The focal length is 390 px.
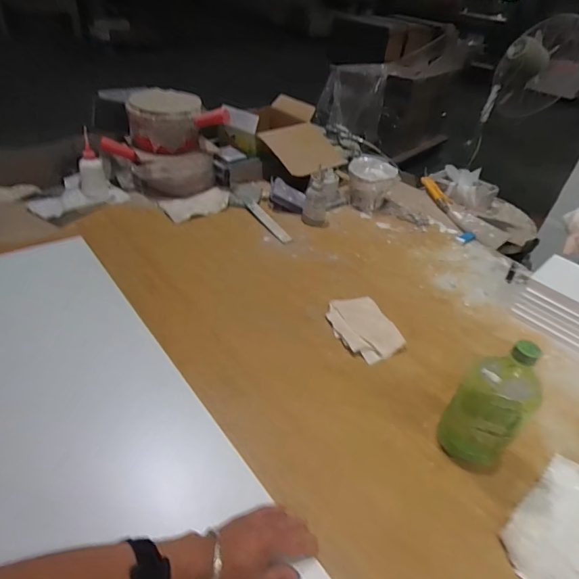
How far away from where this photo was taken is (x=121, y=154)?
3.890 feet

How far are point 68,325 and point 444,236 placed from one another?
106.9cm

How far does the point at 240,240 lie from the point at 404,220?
1.605 feet

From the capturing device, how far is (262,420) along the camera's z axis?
2.012ft

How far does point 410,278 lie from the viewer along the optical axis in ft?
3.025

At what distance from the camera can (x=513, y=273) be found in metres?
0.981

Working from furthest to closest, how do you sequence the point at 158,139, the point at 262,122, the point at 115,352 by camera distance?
the point at 262,122, the point at 115,352, the point at 158,139

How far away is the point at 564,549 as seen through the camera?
49.2 cm

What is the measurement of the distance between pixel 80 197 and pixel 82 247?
14.23 inches

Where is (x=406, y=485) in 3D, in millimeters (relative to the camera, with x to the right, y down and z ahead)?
(164, 273, 549)

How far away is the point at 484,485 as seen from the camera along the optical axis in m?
0.555

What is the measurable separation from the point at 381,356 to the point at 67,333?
2.797 ft

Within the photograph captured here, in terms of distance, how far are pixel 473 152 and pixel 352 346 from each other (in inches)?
87.33

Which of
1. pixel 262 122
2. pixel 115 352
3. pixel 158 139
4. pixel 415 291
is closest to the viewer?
pixel 415 291

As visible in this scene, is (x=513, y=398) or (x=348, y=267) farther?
(x=348, y=267)

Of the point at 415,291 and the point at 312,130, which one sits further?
the point at 312,130

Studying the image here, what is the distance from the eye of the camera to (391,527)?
50.8 centimetres

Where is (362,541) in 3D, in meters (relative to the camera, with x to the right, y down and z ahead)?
(0.092, 0.316, 0.495)

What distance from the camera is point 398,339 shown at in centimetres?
75.9

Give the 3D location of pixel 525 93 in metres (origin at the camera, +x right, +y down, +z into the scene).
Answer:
(1.304, -1.084, 2.175)

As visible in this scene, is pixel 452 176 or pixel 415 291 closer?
pixel 415 291

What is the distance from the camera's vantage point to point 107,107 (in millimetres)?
1178

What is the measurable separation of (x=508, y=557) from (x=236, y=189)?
3.478 feet
